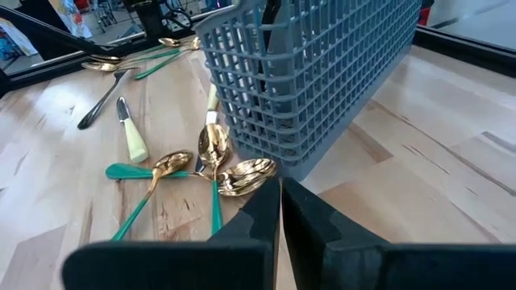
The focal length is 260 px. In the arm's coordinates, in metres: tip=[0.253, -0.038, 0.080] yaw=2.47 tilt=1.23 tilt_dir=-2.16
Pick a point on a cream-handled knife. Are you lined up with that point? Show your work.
Cream-handled knife: at (131, 139)
Spot straight below the gripper: (306, 285)
Offset right in the picture: about -0.191 m
Offset up in the picture: about 0.179 m
Picture right, in the arm's axes = (cos(yaw), sin(yaw)) = (cos(2.47), sin(2.47)) = (-0.783, 0.622)
Picture up, in the arm's axes = (-sin(yaw), cos(yaw)) = (-0.622, -0.783)
Move = offset right * picture right + offset up * picture up = -0.191 * (-0.783, 0.622) + 0.179 * (-0.622, -0.783) = (0.038, -0.259) m
Target = tip + move = (0.253, -0.038) + (0.038, -0.259) = (0.291, -0.297) m
Length of the move = sqrt(0.038^2 + (-0.259)^2) = 0.262 m
Lined up (within 0.02 m)? 0.262 >= 0.02, so no
